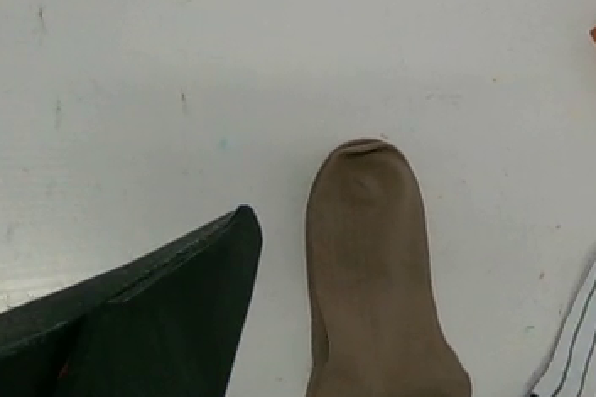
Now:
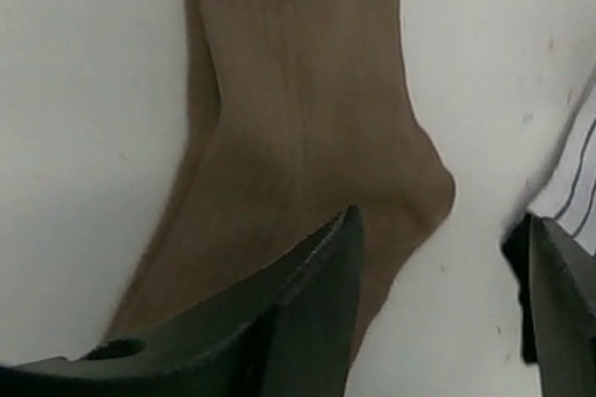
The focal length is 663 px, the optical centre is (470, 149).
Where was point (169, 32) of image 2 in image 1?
[301, 309]
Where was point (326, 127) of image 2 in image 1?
[390, 351]
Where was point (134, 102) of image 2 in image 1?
[285, 349]
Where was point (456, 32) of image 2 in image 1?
[470, 280]
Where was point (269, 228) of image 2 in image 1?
out of view
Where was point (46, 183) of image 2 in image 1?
out of view
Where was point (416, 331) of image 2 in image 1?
out of view
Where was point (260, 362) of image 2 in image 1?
on the gripper
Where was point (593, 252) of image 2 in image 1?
out of view
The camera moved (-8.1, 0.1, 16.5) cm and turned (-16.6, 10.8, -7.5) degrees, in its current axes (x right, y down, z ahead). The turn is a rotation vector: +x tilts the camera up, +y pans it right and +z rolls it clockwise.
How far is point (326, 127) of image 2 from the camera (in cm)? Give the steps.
Match in image 1: (390, 351)
Lens distortion: small
Corrected for the turn = (390, 351) rotated by (16.6, -10.8, 7.5) degrees = (251, 137)
Disparity in x = 251 - 326 = -75 px
Pixels from centre = 251 - 470 = -219 px
Depth = (focal length * move right - pixels from centre * move ahead) / disparity = (663 * (-8.1) - (-219) * 16.5) / (-75) = (-5370.3 - (-3613.5)) / (-75) = -1756.8 / (-75) = 23.4 cm
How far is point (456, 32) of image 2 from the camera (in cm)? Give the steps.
Match in image 1: (470, 280)
Lens distortion: small
Corrected for the turn = (470, 280) rotated by (16.6, -10.8, 7.5) degrees = (339, 77)
Disparity in x = 339 - 456 = -117 px
Pixels from centre = 339 - 470 = -131 px
Depth = (focal length * move right - pixels from centre * move ahead) / disparity = (663 * (-8.1) - (-131) * 16.5) / (-117) = (-5370.3 - (-2161.5)) / (-117) = -3208.8 / (-117) = 27.4 cm
